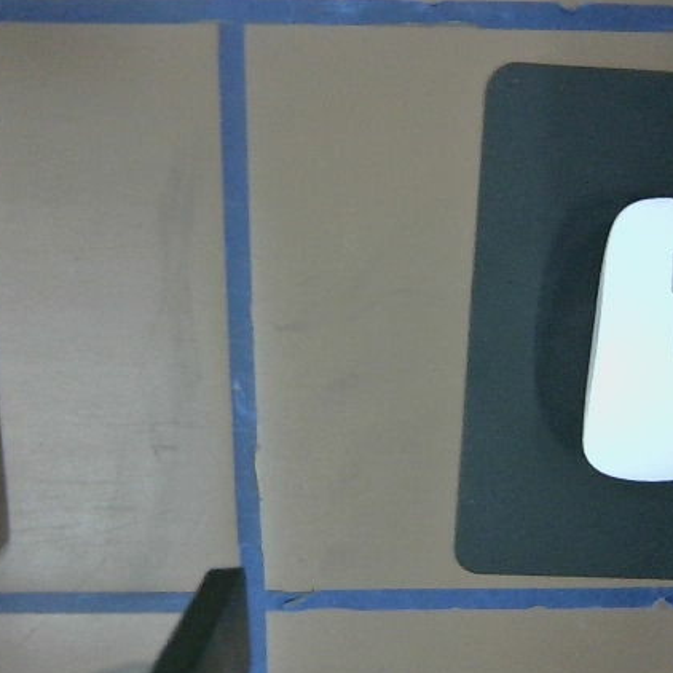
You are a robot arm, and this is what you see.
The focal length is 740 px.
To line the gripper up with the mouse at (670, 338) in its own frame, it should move 8 centimeters to the right and 3 centimeters up.
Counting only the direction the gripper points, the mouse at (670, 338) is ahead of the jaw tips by 12 centimeters.
